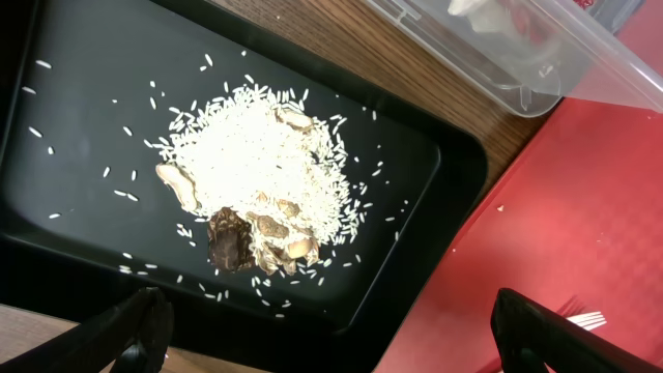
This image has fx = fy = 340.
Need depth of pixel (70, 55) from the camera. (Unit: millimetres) 181 mm.
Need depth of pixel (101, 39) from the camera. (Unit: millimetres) 181 mm.
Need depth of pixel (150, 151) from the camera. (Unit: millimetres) 201 mm.
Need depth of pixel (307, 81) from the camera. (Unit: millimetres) 201 mm.
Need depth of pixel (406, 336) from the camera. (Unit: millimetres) 271 mm.
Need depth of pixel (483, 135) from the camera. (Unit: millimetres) 232 mm.
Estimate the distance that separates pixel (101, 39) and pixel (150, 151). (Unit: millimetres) 64 mm.
